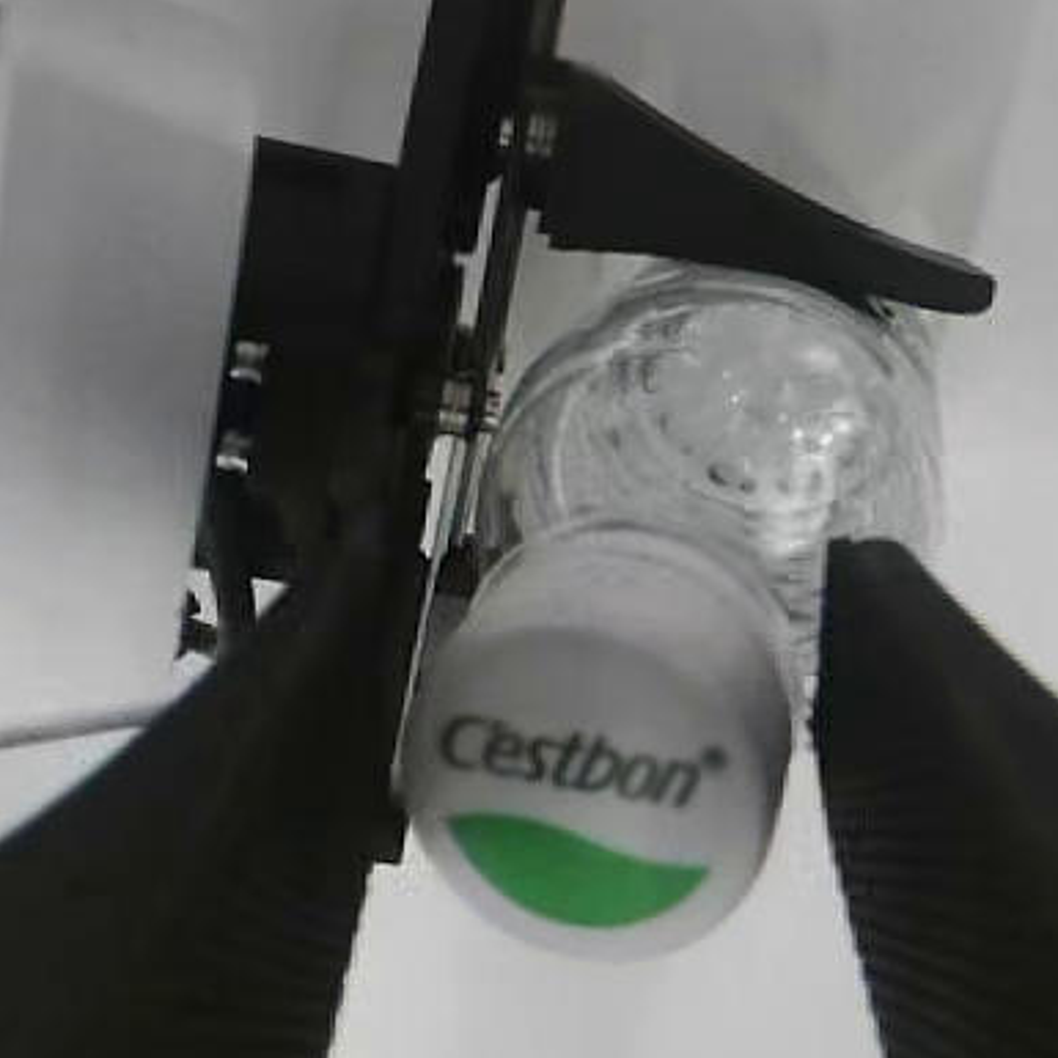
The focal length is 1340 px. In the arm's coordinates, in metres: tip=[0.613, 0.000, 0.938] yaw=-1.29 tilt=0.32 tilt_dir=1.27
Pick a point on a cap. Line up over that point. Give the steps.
Cap: at (594, 784)
Where the gripper would land: (606, 644)
Error right in the picture ≈ 0.003 m
Error up in the picture ≈ -0.004 m
Picture right, in the arm's axes = (cos(yaw), sin(yaw)) = (cos(-1.29), sin(-1.29)) = (0.277, -0.961)
Picture up, in the arm's axes = (-sin(yaw), cos(yaw)) = (0.961, 0.277)
Move = error right · picture right + error up · picture up = 0.003 · (0.277, -0.961) + (-0.004) · (0.961, 0.277) = (-0.003, -0.004) m
Target = tip + move = (0.613, 0.000) + (-0.003, -0.004) = (0.610, -0.004) m
Distance to move = √((-0.003)² + (-0.004)²) = 0.005 m
Already lined up (within 0.02 m)? 0.005 < 0.02, so yes
